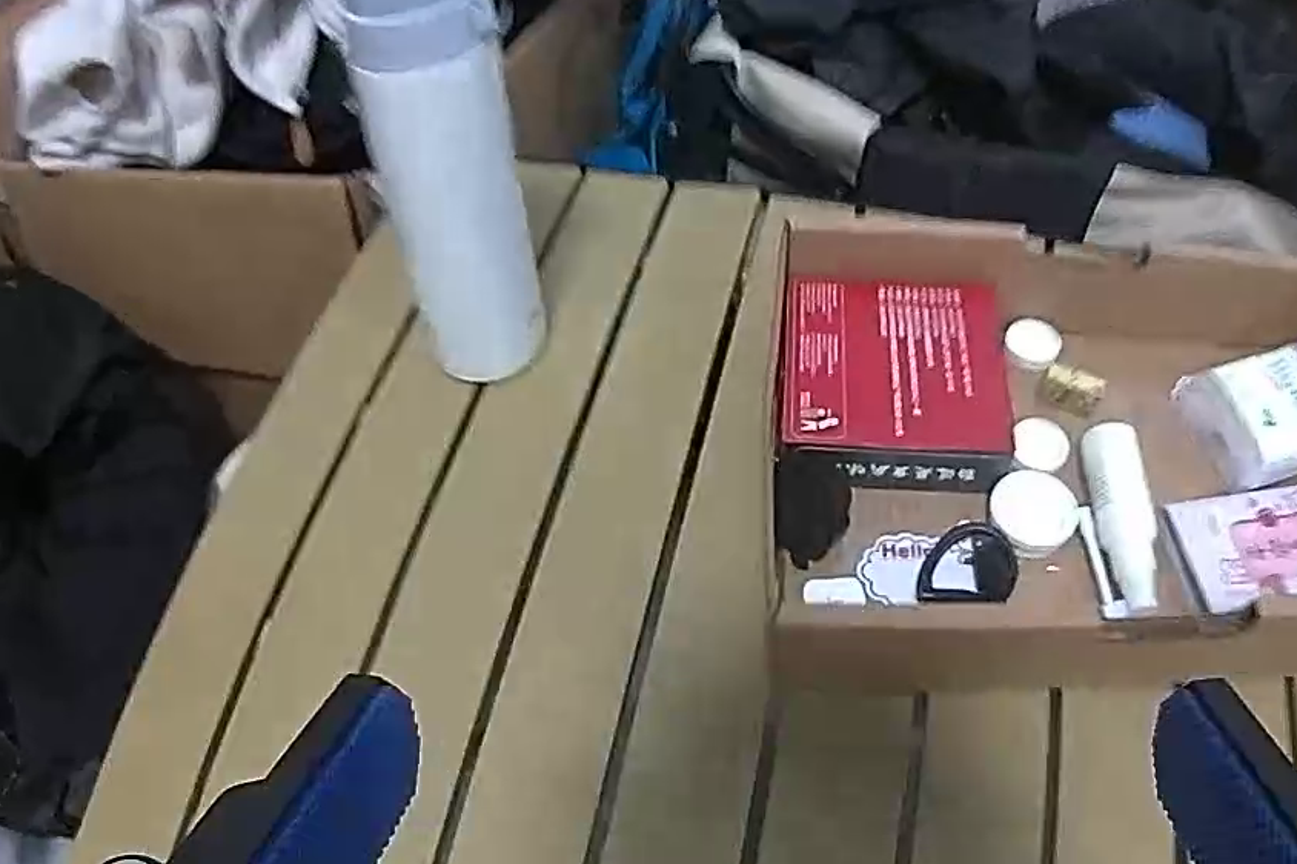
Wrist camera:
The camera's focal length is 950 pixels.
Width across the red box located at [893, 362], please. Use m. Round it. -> 0.11 m
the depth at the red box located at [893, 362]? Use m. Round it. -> 0.44 m
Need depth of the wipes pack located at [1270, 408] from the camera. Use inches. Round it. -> 17 in
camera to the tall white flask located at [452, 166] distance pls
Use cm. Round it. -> 37 cm
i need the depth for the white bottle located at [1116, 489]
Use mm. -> 415 mm
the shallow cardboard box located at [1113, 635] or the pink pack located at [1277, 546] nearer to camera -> the shallow cardboard box
